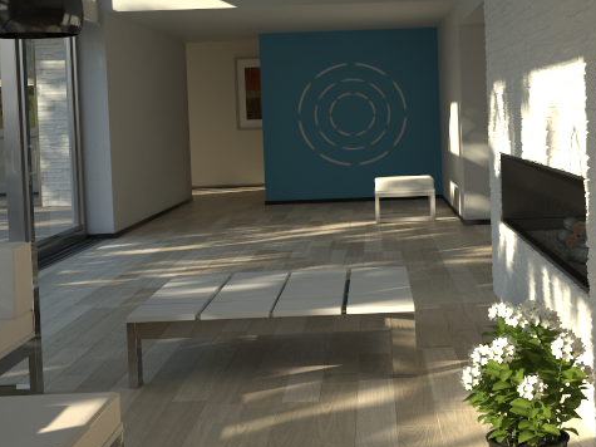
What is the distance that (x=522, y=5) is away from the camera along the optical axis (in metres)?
5.03

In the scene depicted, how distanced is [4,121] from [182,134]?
658 centimetres

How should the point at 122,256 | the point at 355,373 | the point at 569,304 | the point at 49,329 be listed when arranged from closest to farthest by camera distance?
the point at 569,304, the point at 355,373, the point at 49,329, the point at 122,256

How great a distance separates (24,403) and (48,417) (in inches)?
7.4

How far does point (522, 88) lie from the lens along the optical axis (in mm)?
5152

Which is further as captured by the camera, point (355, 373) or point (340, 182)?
point (340, 182)

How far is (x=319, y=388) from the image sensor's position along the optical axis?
4.65 metres

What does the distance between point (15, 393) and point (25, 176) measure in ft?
14.6

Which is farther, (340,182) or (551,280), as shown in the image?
(340,182)

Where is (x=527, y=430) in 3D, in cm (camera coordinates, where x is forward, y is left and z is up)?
(315, -65, -58)

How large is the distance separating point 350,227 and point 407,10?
243 centimetres

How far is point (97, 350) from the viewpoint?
5670 mm

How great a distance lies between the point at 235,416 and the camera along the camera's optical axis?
169 inches

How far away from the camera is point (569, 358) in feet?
10.00

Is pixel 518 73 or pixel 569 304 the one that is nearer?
pixel 569 304

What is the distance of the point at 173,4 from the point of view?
10.8 metres

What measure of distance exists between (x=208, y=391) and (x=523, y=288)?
170 centimetres

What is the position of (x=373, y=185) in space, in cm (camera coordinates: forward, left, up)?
(1427, -97, 49)

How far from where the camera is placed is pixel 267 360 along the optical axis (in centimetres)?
523

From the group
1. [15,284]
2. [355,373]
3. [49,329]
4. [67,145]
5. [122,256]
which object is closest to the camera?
[15,284]

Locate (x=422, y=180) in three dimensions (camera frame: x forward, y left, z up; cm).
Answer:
(1131, -127, 44)

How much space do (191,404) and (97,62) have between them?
6.95 m

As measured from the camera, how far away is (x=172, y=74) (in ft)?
47.5
